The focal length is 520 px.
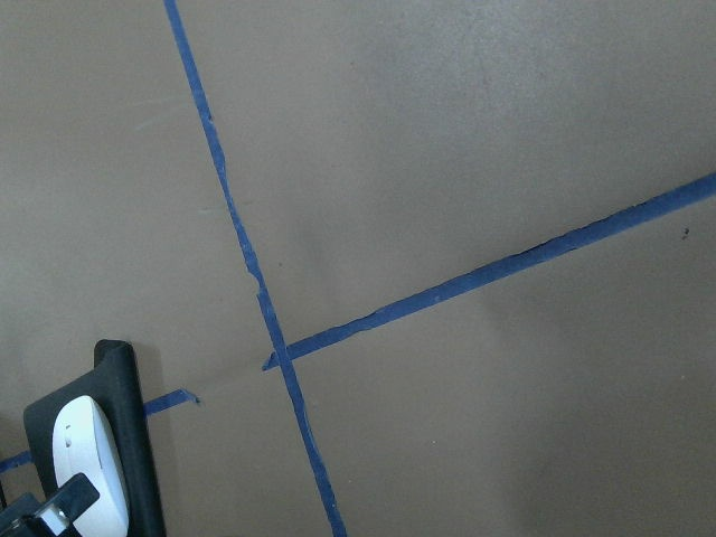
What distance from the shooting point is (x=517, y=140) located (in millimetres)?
289

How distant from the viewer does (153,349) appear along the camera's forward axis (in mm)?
394

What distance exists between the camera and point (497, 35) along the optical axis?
29.4 cm

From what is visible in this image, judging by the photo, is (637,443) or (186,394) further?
(186,394)

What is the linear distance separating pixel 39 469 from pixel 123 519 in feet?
0.39

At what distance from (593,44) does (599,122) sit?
42 mm

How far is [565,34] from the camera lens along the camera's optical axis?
0.919 feet

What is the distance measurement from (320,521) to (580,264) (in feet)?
0.75

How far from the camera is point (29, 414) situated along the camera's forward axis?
1.471 ft

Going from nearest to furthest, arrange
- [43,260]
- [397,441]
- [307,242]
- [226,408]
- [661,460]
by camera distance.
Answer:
[661,460] < [397,441] < [307,242] < [226,408] < [43,260]

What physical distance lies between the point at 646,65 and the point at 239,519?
37.4 centimetres

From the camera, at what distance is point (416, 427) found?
310 mm

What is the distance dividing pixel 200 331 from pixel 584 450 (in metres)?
0.26

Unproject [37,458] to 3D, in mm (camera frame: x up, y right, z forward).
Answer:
(-164, -276, 442)

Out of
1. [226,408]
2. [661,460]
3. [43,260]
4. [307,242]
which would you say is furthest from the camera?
[43,260]

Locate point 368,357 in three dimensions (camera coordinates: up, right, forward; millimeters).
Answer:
(-57, 6, 323)

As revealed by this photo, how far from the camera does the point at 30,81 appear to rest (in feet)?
1.49

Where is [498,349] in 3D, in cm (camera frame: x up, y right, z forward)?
(-4.7, 7.8, 29.2)

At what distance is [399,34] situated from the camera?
31.8 centimetres

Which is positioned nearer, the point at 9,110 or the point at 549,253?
the point at 549,253

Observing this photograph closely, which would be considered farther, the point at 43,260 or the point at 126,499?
the point at 43,260

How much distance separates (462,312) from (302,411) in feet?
0.41

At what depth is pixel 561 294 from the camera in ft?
0.92
